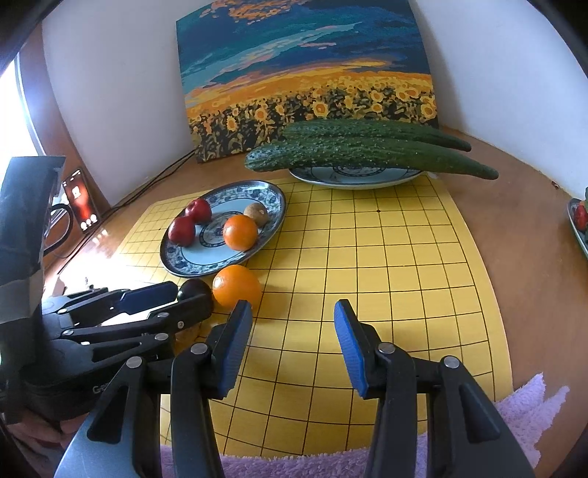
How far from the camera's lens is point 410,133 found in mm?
229

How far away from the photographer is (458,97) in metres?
0.28

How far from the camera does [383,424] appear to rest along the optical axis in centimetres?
4.2

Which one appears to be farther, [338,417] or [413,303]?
[413,303]

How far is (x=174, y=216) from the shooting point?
295 mm

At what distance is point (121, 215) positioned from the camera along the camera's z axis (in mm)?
386

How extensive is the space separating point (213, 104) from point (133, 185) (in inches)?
12.18

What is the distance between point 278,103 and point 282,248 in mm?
301

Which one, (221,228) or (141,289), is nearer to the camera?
(141,289)

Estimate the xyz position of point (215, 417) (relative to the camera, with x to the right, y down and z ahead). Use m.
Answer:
(-0.051, 0.110, 0.109)

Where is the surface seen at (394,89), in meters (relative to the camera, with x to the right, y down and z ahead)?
(0.174, -0.275, 0.297)

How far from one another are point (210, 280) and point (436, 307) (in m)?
0.18

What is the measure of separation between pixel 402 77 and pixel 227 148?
1.195ft

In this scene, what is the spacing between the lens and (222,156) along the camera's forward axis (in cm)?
42.2

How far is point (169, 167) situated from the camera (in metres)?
0.47

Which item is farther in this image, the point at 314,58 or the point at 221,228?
the point at 314,58

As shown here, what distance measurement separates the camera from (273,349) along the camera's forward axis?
5.45 inches

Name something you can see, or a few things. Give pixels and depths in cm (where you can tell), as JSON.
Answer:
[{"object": "dark plum", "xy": [194, 289], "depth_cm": 15.8}, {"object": "blue-patterned plate", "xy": [176, 263], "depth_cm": 20.6}, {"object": "purple towel", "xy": [515, 416]}]
